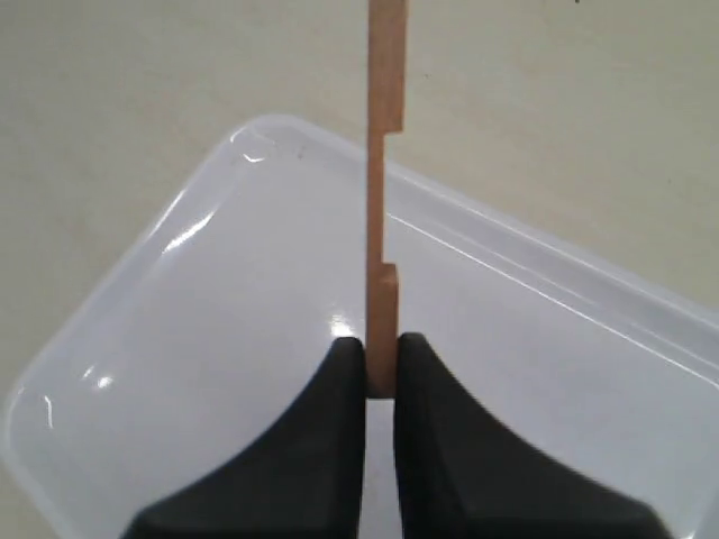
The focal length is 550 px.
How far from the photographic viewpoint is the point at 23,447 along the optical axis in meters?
0.239

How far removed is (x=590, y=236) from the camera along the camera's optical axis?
0.715 ft

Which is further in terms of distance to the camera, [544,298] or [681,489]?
[544,298]

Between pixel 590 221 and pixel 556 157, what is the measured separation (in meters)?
0.033

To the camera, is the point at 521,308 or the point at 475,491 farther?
the point at 521,308

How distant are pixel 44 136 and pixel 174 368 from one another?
18.4 centimetres

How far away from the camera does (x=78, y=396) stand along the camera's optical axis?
246 millimetres

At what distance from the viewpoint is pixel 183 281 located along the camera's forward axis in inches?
10.16

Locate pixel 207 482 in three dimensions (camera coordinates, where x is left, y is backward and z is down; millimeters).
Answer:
(17, -64, 27)

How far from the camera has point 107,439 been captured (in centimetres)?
23.4

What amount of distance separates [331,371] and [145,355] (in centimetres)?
17.5

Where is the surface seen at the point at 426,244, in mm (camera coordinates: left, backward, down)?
(-29, -234, -1)

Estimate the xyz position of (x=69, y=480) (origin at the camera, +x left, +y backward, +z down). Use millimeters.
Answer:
(118, -229, 95)

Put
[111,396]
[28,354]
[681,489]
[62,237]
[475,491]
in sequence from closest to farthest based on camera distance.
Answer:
[475,491]
[681,489]
[111,396]
[28,354]
[62,237]

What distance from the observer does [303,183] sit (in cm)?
26.4

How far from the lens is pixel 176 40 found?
33.8 cm

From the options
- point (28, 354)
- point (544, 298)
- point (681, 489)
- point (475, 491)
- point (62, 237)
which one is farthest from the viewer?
point (62, 237)

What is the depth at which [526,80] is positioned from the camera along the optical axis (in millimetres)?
258

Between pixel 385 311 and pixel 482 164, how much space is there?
6.18 inches

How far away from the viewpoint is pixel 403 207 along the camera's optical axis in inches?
9.58

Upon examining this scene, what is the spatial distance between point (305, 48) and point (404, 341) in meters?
0.236

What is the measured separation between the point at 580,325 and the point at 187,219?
183 millimetres

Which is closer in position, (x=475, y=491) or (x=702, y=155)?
(x=475, y=491)
